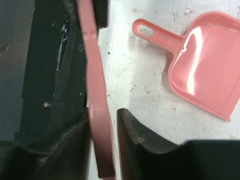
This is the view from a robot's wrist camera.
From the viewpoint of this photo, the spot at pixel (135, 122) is 4.2 inches away.
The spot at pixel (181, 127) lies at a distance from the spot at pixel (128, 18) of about 8.3 inches.
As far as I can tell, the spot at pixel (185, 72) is 12.3 inches from the camera.
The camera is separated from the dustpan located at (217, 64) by 12.0 inches.
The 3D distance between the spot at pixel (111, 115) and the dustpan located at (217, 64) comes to 7.7 inches.
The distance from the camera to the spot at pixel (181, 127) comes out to 12.5 inches.
